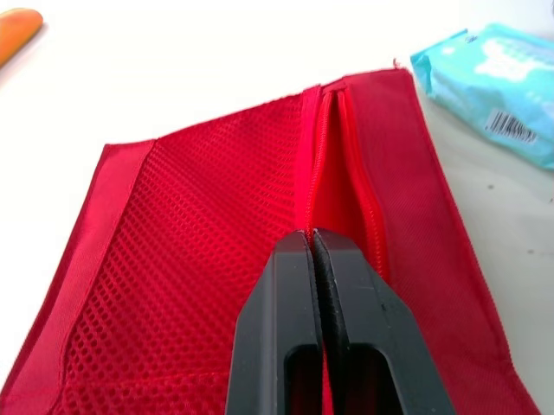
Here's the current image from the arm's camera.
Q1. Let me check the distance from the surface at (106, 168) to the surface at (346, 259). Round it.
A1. Best guess: 16 cm.

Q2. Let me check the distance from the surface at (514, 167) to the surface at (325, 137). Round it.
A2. Best guess: 9 cm.

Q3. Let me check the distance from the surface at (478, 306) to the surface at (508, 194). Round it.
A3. Best guess: 6 cm.

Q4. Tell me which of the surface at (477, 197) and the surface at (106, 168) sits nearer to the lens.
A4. It looks like the surface at (477, 197) is nearer.

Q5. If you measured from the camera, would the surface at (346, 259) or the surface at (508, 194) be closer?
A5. The closer one is the surface at (346, 259).

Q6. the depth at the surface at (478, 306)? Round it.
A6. The depth is 10 cm.

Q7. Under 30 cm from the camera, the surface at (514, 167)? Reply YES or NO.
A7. YES.

